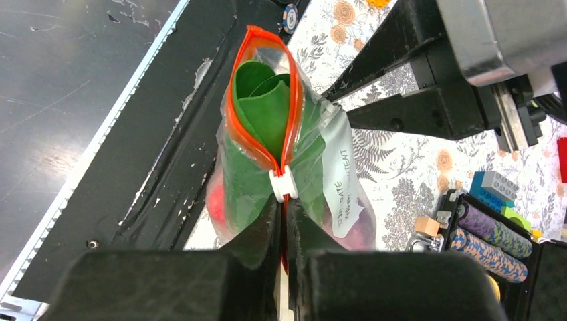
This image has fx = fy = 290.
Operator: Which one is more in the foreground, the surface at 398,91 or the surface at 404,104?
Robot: surface at 404,104
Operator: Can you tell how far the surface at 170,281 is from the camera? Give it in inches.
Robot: 1.2
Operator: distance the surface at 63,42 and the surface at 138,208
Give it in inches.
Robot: 7.8
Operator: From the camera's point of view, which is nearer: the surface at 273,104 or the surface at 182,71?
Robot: surface at 273,104
